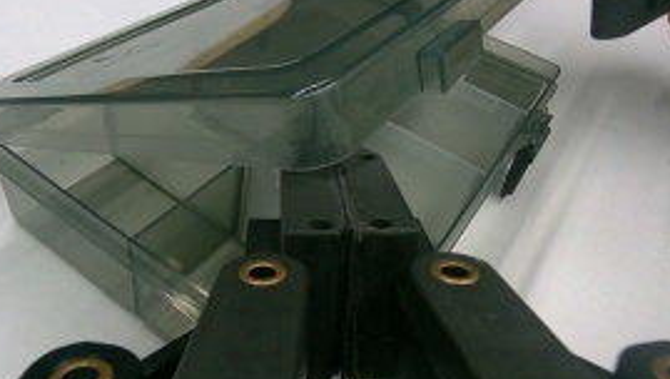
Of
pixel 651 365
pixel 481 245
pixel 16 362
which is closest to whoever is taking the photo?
pixel 651 365

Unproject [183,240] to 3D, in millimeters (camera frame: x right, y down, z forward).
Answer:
(-46, 15, 159)

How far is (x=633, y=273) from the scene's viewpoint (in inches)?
9.00

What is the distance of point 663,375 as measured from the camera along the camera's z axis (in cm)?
6.2

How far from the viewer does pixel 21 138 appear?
0.469 feet

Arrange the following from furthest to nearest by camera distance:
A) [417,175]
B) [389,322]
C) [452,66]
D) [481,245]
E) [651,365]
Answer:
1. [481,245]
2. [417,175]
3. [452,66]
4. [389,322]
5. [651,365]

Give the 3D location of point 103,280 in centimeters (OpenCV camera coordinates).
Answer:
(-7.2, 2.8, 16.2)

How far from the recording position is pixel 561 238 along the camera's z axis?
235 mm

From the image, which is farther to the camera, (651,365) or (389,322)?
(389,322)

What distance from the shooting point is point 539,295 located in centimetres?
20.9

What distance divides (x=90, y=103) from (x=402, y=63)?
0.226 ft

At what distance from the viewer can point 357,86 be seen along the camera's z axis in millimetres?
98

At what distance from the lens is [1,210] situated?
7.20 inches

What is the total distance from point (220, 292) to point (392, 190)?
3.9 centimetres

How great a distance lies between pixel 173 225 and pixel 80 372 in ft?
0.31

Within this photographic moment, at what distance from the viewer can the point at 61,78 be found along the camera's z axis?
0.15 metres

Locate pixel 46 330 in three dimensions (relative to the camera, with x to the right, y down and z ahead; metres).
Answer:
(-0.088, 0.043, 0.155)

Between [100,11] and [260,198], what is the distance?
0.19m

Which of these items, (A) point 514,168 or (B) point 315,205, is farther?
(A) point 514,168

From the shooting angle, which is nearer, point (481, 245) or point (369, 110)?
point (369, 110)

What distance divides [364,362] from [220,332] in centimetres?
3.2

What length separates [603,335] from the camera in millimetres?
201
